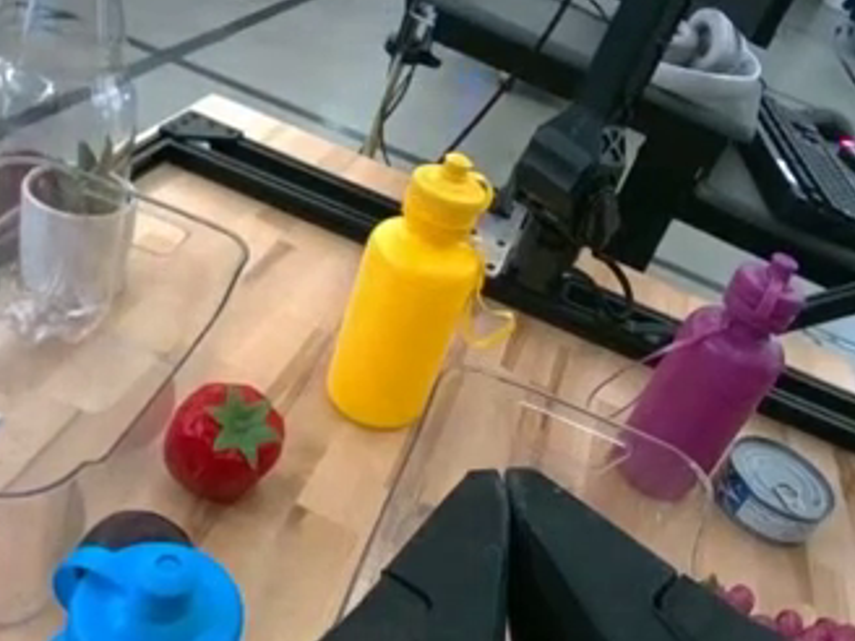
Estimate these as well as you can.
Input: After giving the photo a quarter turn to the left, is the gripper above or below the blue bottle @ <147, 595>?
Output: above
Input: Suppose the wrist-camera picture is spun 180 degrees. Of the red strawberry @ <222, 446> or the blue bottle @ <147, 595>, which ends up closer to the image's top?
Output: the blue bottle
Input: To touch the blue bottle @ <147, 595> and then the cap @ <449, 196>, should the gripper travel to the left or right?
Output: right
Input: Of the cap @ <449, 196> or the red strawberry @ <222, 446>, which one would someone be wrong to call the one on the left in this photo?
Output: the cap
Input: If someone said the blue bottle @ <147, 595> is farther from the camera than the red strawberry @ <222, 446>, would they be right or wrong?
Output: wrong
Input: Assuming they are the same real size, which would fill less of this camera's frame, the red strawberry @ <222, 446> or the blue bottle @ <147, 595>?
Output: the red strawberry
